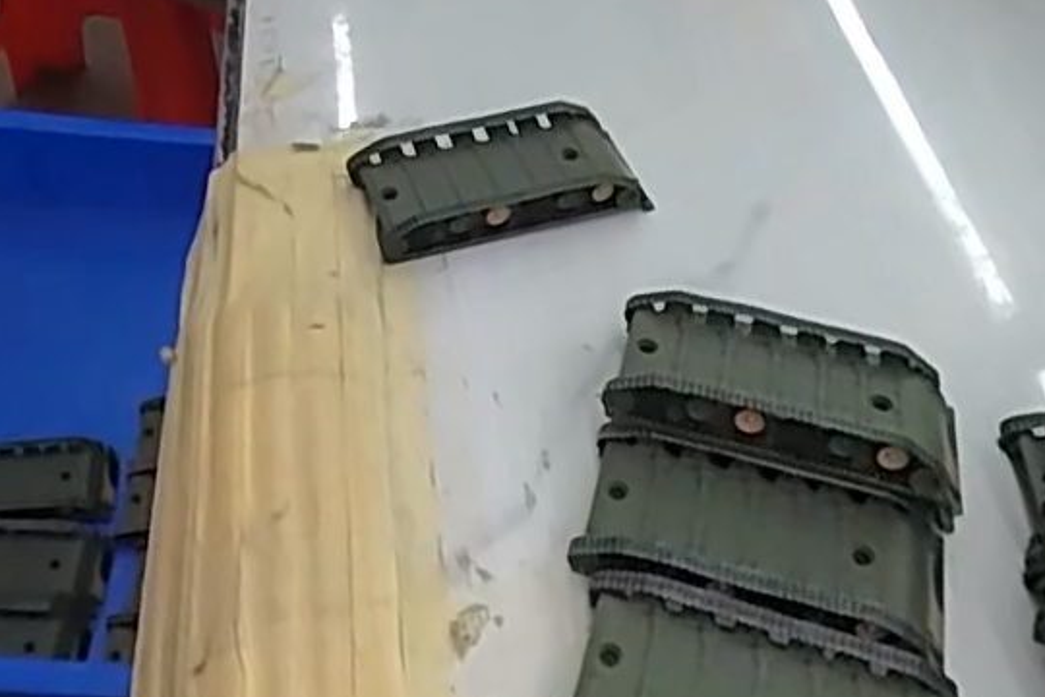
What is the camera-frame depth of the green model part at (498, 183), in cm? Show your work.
Edges: (366, 206), (621, 153)
Real size across the view: about 9.0 cm
Size in the image = sqrt((621 - 366)^2 + (206 - 153)^2) = 260 px
Focal length: about 1160 px
Depth = focal length * real size / size in the image = 1160 * 9.0 / 260 = 40.2 cm
